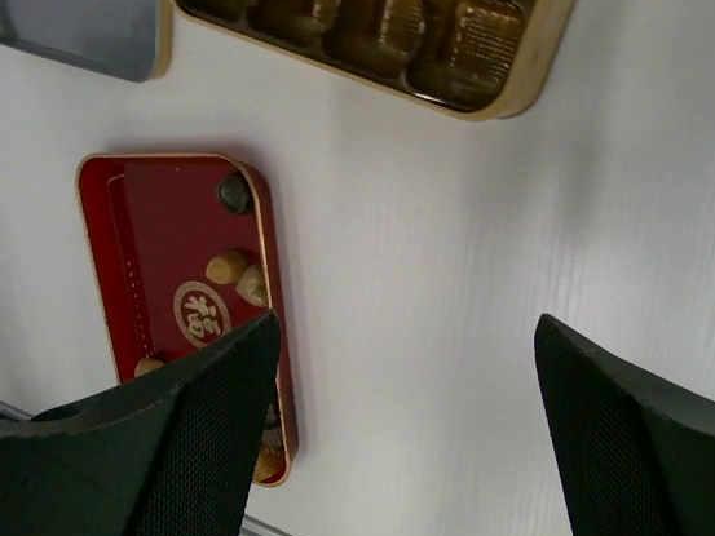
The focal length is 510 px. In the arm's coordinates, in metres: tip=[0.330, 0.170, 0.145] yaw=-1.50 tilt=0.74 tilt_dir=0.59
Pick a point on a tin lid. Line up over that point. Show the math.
Tin lid: at (87, 12)
Going straight down, the gripper lands at: (513, 243)
Offset right in the image ≈ -0.293 m
Offset up in the image ≈ 0.135 m
Image right, in the arm's axes = (cos(yaw), sin(yaw)) = (cos(-1.50), sin(-1.50)) = (0.071, -0.997)
Image up, in the arm's axes = (-sin(yaw), cos(yaw)) = (0.997, 0.071)
Move = offset right × image right + offset up × image up = -0.293 × (0.071, -0.997) + 0.135 × (0.997, 0.071) = (0.114, 0.302) m
Target = tip + move = (0.330, 0.170) + (0.114, 0.302) = (0.444, 0.472) m
Length of the move = √(0.114² + 0.302²) = 0.323 m
Lined up to begin with (within 0.02 m)? 0.323 ≥ 0.02, so no
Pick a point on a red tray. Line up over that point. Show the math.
Red tray: at (157, 218)
Going straight down, the gripper lands at: (513, 243)
Offset right in the image ≈ -0.257 m
Offset up in the image ≈ -0.004 m
Image right, in the arm's axes = (cos(yaw), sin(yaw)) = (cos(-1.50), sin(-1.50)) = (0.071, -0.997)
Image up, in the arm's axes = (-sin(yaw), cos(yaw)) = (0.997, 0.071)
Move = offset right × image right + offset up × image up = -0.257 × (0.071, -0.997) + (-0.004) × (0.997, 0.071) = (-0.022, 0.256) m
Target = tip + move = (0.330, 0.170) + (-0.022, 0.256) = (0.308, 0.426) m
Length of the move = √((-0.022)² + 0.256²) = 0.257 m
Lined up to begin with (within 0.02 m)? 0.257 ≥ 0.02, so no
